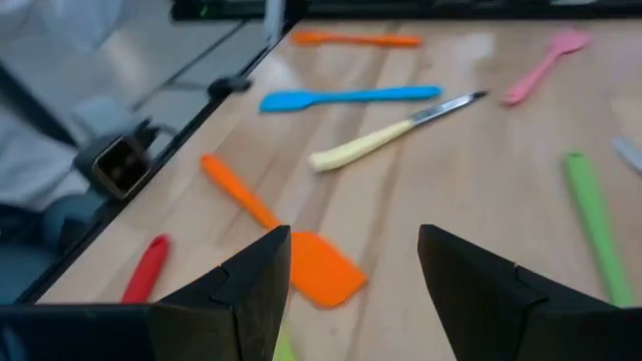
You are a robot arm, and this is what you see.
If you numbered the cream-handled knife located at [328, 159] and the green utensil located at [583, 179] from left to right, which would get number 1: the green utensil located at [583, 179] or the cream-handled knife located at [328, 159]?
Answer: the cream-handled knife
Quick one: tapping the red utensil located at [154, 256] to move it farther from the green utensil located at [583, 179]. right or left side, as seen in the image?
Answer: right
Sweeping a ruler's edge bottom-to-top across the picture, which object does it meet first, the red utensil located at [154, 256] or the green utensil located at [583, 179]?
Answer: the red utensil
A vertical partition drawn in the image halfway between the cream-handled knife located at [328, 159] and the red utensil located at [154, 256] splits the picture in two. Which part holds the cream-handled knife located at [328, 159]: right or left?
Answer: right
If the image were displayed upside down on a monitor, which of the cream-handled knife located at [328, 159] or the red utensil located at [154, 256] would a viewer see further up the screen?
Answer: the red utensil
